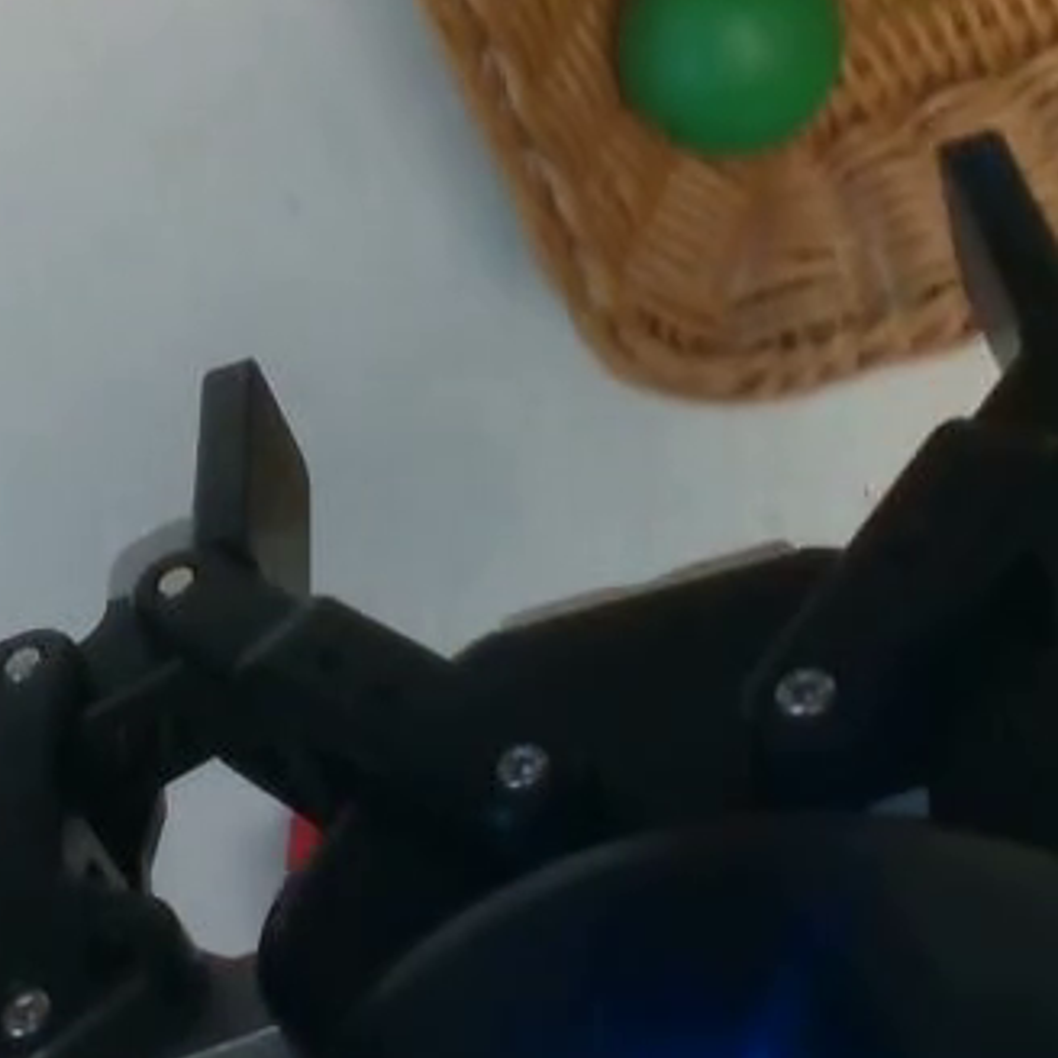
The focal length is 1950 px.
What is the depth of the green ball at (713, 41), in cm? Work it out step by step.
Actual span ≈ 4.3 cm
Opposite edges: (617, 41), (843, 41)
Apparent span = 843 - 617 = 226 px
Depth = focal length × actual span / apparent span = 1950 × 4.3 / 226 = 37.1 cm
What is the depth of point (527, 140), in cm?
37.8
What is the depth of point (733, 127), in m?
0.393
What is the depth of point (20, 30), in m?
0.439
